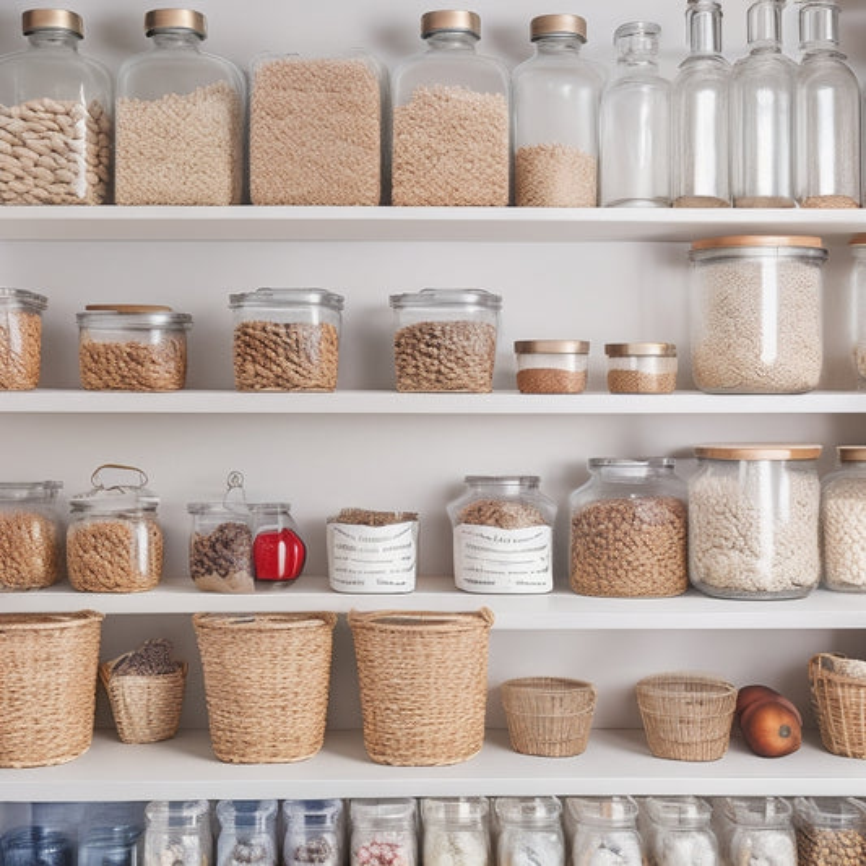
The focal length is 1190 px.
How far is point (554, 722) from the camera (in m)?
2.09
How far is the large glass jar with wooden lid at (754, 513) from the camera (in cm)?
207.6
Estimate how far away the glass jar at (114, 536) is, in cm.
208.6
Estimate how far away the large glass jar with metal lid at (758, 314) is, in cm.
208.8
